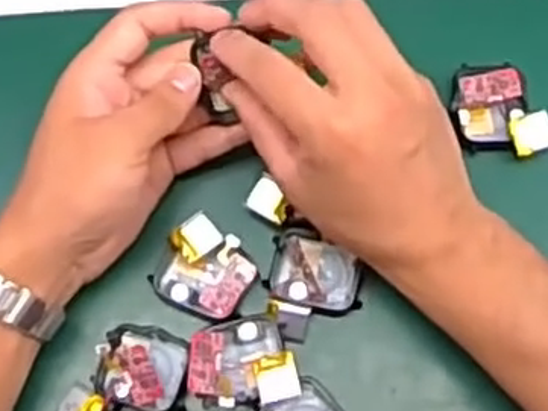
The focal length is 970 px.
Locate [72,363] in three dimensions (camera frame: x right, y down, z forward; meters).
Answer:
(-0.096, 0.075, 0.464)

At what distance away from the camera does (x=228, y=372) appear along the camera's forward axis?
46.0 cm

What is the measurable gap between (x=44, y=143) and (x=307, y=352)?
15.8cm

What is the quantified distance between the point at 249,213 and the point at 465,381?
5.22 inches

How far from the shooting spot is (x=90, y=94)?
438 millimetres

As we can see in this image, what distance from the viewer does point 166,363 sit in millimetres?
460

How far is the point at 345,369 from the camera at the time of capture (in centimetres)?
46.6

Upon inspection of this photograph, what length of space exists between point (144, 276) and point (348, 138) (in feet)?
0.457

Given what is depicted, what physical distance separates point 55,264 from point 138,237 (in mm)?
58

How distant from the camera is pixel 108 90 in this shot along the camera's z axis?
445 millimetres

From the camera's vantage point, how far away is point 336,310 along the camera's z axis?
46.7cm

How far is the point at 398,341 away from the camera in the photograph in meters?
0.473

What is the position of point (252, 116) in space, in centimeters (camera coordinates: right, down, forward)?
(-1.0, -4.1, 44.2)

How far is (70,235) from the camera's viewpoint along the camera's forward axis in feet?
1.393

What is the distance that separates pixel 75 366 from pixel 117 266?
0.170 ft

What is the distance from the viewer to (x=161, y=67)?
1.501 feet

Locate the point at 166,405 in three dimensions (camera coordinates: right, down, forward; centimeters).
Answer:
(-5.0, 9.3, 45.1)

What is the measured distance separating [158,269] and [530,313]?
178 mm
